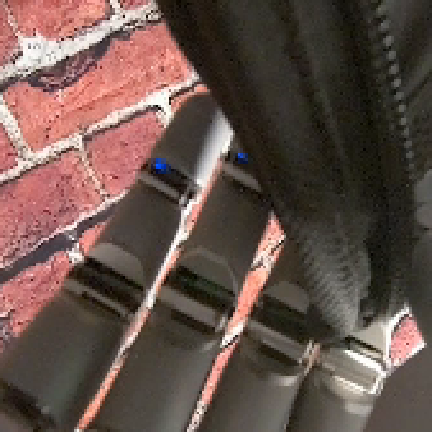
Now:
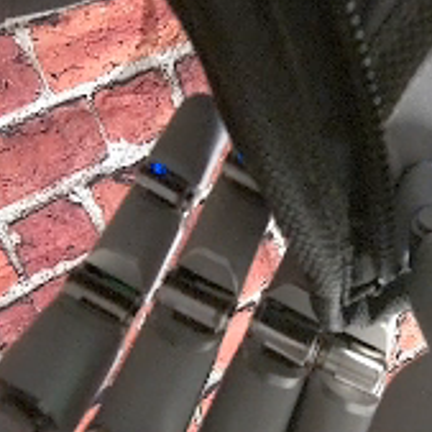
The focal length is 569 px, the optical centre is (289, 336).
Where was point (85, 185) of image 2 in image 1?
out of view
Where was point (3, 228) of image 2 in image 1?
out of view
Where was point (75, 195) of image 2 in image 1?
out of view
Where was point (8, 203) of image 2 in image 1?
out of view
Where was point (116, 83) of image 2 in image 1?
out of view
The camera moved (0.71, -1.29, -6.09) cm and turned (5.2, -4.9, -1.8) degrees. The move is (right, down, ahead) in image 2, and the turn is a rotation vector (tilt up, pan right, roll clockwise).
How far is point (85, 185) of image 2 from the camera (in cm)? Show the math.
Match in image 1: out of view, so can't triangulate
Estimated depth ≈ 58.6 cm
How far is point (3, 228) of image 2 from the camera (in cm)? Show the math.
Match in image 1: out of view, so can't triangulate
Estimated depth ≈ 55.0 cm
